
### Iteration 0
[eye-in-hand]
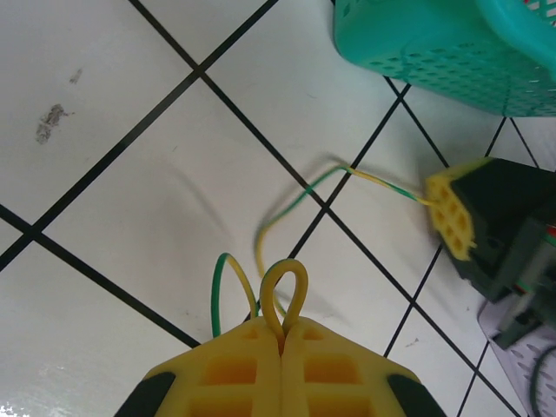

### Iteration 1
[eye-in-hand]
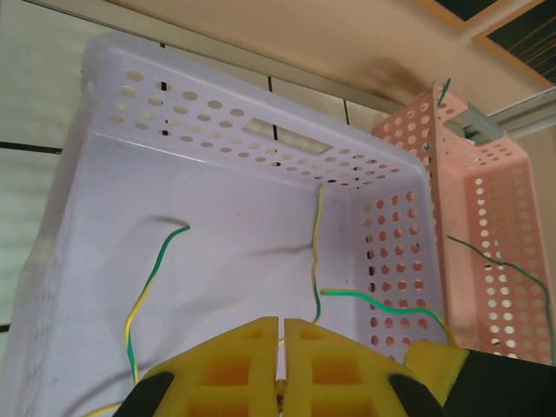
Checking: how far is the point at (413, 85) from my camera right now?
Approximately 43.1 cm

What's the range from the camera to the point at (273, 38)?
Approximately 32.0 cm

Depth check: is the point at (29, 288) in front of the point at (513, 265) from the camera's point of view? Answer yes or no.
Yes

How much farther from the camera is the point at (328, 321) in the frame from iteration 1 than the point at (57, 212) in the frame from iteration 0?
15.6 cm

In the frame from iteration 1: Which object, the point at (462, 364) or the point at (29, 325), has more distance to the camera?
The point at (462, 364)

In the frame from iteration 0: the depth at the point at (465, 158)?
Approximately 27.0 cm

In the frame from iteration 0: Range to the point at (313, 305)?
Approximately 19.5 cm

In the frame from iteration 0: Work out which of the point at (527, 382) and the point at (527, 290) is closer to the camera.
The point at (527, 290)

